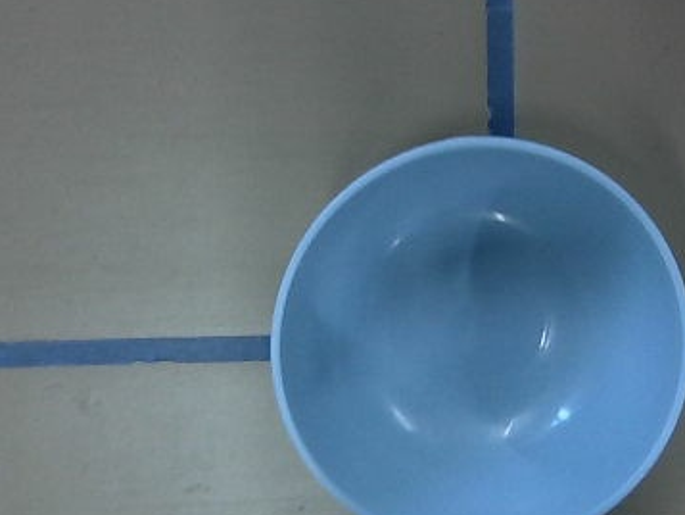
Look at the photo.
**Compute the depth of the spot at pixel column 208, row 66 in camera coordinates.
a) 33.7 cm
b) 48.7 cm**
a) 33.7 cm

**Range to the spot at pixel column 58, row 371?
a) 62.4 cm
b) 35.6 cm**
b) 35.6 cm

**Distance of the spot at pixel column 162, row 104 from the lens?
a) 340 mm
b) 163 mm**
a) 340 mm

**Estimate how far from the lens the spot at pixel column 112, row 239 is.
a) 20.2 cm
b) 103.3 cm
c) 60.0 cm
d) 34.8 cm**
d) 34.8 cm

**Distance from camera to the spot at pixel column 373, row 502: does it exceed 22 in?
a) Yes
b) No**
b) No

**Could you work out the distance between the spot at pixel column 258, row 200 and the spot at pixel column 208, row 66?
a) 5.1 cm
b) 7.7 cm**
a) 5.1 cm

